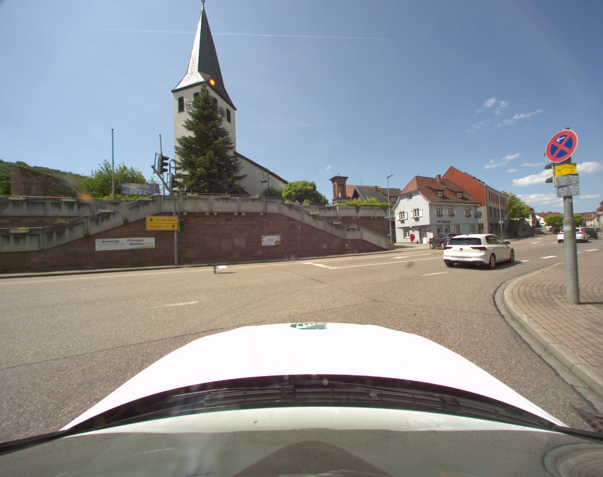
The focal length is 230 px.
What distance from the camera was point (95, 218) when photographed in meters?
15.6

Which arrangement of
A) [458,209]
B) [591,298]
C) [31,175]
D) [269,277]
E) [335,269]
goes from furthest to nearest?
1. [458,209]
2. [31,175]
3. [335,269]
4. [269,277]
5. [591,298]

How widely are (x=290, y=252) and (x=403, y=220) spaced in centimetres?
2213

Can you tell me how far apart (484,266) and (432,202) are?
2411cm

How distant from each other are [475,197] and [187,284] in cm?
4159

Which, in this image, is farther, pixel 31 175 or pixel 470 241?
pixel 31 175

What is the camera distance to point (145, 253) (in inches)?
654

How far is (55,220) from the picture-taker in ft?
55.5

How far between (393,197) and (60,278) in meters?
46.7

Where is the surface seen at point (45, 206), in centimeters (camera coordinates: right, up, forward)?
(-1916, 223, 1665)

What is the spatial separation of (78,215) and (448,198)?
135ft

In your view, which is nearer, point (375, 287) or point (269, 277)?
point (375, 287)

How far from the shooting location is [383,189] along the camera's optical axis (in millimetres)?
48248

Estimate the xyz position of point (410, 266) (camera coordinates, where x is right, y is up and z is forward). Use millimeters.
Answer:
(4915, -1371, 10641)

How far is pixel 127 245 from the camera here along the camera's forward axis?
1624 cm

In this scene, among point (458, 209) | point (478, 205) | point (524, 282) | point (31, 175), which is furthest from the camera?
point (478, 205)

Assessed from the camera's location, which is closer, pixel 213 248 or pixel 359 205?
pixel 213 248

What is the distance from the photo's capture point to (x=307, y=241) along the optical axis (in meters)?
21.7

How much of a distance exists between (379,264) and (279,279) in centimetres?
595

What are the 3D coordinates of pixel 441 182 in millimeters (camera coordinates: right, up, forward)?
(21547, 8560, 35680)

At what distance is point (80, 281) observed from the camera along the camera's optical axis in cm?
918

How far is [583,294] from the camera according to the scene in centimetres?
493

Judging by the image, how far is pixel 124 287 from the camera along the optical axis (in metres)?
7.59
